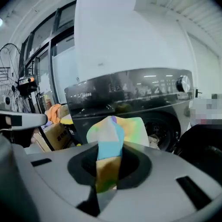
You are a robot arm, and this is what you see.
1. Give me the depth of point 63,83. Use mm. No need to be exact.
1262
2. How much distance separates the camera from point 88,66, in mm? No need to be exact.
832
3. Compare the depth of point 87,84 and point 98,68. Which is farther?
point 98,68
